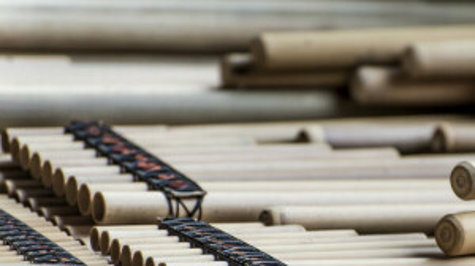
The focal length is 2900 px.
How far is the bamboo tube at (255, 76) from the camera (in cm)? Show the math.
Opposite edges: (220, 70), (349, 71)
True size ≈ 38.7 cm
Size in the image = √((349 - 220)² + (71 - 70)²) = 129 px
Distance from the camera = focal length · true size / size in the image = 2900 · 38.7 / 129 = 870.0 cm
